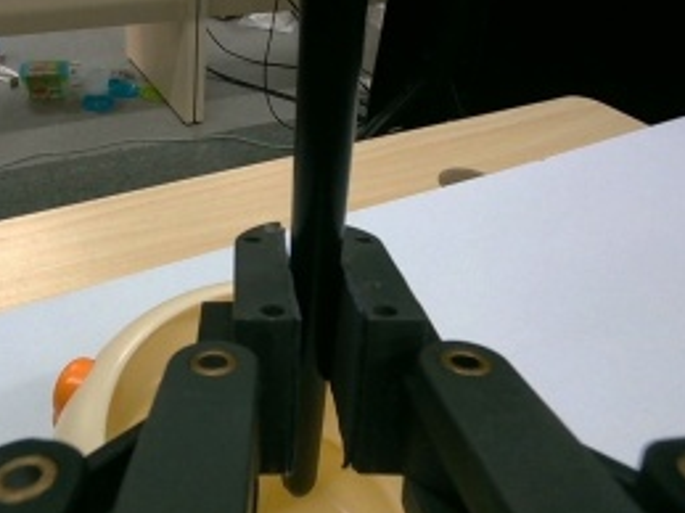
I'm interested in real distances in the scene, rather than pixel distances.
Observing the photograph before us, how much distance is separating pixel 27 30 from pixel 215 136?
0.606 m

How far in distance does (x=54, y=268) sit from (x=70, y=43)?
2140mm

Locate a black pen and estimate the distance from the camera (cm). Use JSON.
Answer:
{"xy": [323, 115], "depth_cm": 8.0}

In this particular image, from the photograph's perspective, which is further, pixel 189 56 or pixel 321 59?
pixel 189 56

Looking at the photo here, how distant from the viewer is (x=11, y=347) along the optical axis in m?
0.237

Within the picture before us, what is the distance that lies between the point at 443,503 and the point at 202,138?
173.9 centimetres

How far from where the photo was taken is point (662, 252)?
386mm

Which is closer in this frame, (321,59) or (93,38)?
(321,59)

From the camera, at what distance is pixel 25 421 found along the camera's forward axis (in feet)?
0.700

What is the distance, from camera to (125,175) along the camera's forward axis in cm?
149.2

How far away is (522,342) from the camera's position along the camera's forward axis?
30.2 cm

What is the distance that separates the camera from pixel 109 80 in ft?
5.981

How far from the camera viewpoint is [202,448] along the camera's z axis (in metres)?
0.057

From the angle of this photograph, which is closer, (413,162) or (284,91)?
(413,162)

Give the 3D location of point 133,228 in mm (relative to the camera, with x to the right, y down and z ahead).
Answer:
(-131, -17, 344)

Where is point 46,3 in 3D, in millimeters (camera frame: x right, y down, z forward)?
(-721, -618, 1285)

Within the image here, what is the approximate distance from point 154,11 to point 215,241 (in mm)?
1344

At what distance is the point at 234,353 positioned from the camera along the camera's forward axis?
0.241 feet
